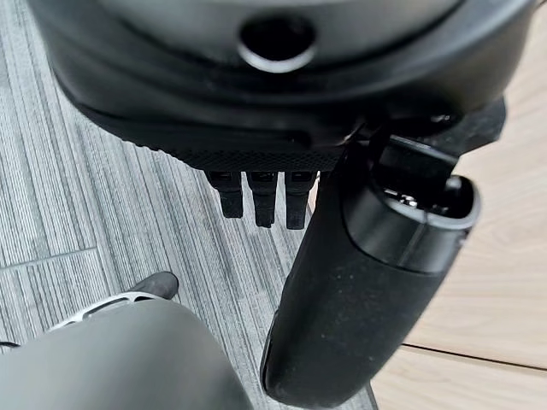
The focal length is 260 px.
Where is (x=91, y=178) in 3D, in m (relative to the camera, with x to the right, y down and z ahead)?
(-0.403, -0.075, 0.535)

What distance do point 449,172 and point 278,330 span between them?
0.073 m

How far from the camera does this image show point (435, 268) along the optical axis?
65 millimetres

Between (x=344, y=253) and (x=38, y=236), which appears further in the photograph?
(x=38, y=236)

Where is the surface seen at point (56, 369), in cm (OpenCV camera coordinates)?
(-8.6, 5.8, 9.5)

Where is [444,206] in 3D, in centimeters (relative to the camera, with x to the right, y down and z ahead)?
(3.9, -0.2, 6.4)

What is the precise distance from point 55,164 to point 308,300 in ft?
2.145

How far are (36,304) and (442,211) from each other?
0.653 meters

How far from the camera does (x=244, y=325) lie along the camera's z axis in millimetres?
599

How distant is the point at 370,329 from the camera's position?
0.239 feet

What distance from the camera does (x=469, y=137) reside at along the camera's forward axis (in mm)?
60

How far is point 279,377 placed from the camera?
0.093 m

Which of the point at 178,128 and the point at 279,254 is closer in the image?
the point at 178,128

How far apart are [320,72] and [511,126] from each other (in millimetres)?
423

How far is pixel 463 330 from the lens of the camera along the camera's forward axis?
17.50 inches

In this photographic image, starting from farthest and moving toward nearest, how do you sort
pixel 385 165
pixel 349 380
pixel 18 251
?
1. pixel 18 251
2. pixel 349 380
3. pixel 385 165

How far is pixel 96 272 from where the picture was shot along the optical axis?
1.665 ft

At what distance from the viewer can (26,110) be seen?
1.679 feet

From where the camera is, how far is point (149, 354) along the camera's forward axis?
4.26 inches

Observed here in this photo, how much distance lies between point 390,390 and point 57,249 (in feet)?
2.625

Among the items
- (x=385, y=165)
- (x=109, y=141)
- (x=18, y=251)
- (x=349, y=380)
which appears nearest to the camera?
(x=385, y=165)

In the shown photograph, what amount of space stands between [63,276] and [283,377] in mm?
579

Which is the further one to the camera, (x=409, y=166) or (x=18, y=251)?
(x=18, y=251)
